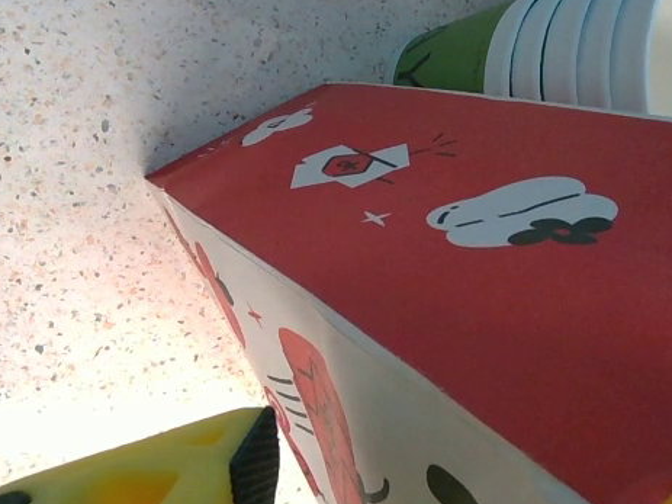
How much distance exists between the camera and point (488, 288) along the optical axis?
9.1 centimetres

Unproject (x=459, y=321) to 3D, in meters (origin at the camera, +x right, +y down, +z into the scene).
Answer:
(0.019, 0.011, 0.086)

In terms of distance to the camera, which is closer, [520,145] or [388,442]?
[388,442]

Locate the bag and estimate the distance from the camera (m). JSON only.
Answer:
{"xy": [560, 317], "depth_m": 0.078}

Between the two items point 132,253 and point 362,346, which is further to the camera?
point 132,253

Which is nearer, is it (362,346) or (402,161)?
(362,346)

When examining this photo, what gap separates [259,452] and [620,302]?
2.18 inches

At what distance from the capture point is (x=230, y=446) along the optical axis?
0.250 ft

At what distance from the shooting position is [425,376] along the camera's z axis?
0.254 feet

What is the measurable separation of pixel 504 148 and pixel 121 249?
201mm

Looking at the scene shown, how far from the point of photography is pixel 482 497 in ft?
0.239

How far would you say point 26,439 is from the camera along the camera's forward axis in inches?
10.65

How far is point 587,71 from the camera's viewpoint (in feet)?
0.640

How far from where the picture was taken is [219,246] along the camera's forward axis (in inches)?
6.66

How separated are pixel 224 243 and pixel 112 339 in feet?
0.490

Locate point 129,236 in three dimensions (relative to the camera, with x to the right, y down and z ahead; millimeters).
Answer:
(-98, -8, 275)

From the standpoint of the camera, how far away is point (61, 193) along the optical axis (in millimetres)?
256

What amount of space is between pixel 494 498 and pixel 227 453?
34mm
